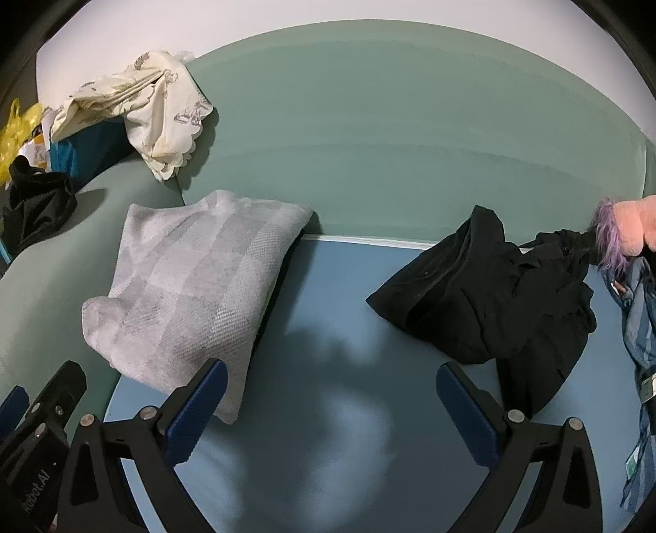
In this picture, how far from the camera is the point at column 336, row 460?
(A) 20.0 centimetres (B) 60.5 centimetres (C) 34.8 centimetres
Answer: (A) 20.0 centimetres
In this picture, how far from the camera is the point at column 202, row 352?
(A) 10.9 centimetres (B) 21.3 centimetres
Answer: (B) 21.3 centimetres
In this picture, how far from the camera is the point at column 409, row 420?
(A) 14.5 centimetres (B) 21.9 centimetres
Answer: (B) 21.9 centimetres
